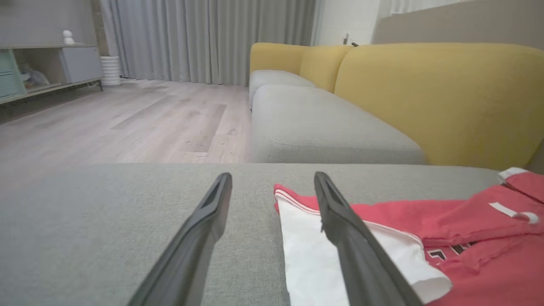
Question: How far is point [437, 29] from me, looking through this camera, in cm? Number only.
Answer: 104.0

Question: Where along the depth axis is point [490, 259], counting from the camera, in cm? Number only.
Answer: 21.0

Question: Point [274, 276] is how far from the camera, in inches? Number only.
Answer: 7.6

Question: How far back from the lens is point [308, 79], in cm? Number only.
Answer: 217.7

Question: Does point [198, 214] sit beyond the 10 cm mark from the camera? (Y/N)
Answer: N

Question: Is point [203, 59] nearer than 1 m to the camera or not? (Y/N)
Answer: N

